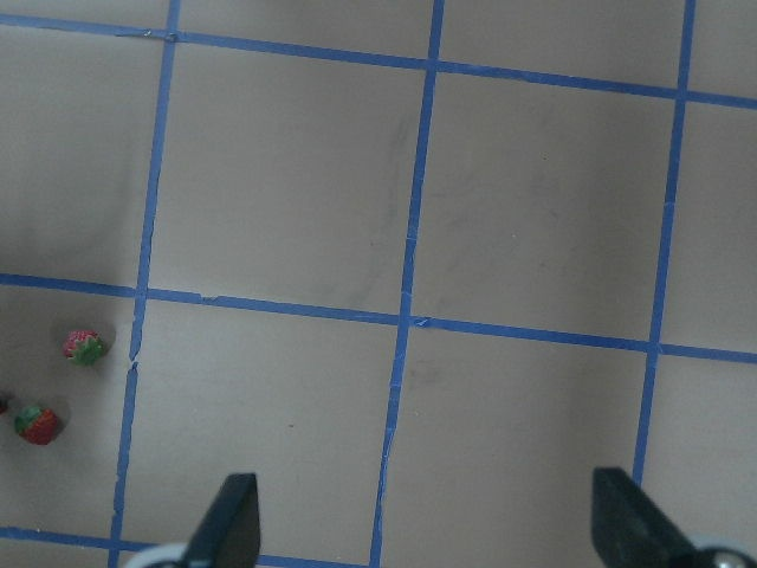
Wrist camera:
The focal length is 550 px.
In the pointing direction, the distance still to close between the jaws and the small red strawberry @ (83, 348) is 31.1 cm.
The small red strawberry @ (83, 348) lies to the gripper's left.
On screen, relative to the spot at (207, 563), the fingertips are higher.
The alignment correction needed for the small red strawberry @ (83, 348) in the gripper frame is 27.3 cm left and 2.9 cm down.
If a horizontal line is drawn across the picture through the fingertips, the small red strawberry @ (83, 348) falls above it.
